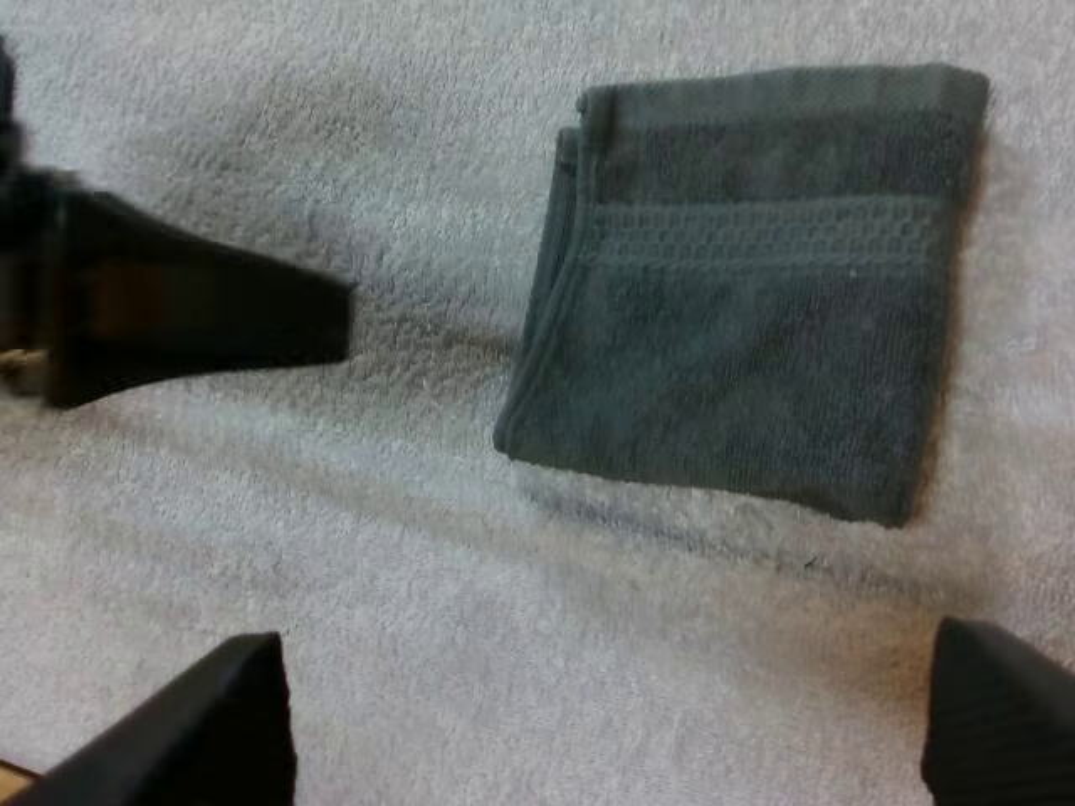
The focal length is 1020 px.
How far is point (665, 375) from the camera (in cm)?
30.9
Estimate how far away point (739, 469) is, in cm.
29.9
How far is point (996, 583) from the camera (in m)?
0.291
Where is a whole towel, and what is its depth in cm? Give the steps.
Location: (803, 318)
Opposite edges: (704, 485), (775, 71)
Apparent span = sqrt((775 - 704)^2 + (485 - 71)^2) = 420 px
Physical span ≈ 13.0 cm
Depth = focal length * physical span / apparent span = 1020 * 13.0 / 420 = 31.6 cm
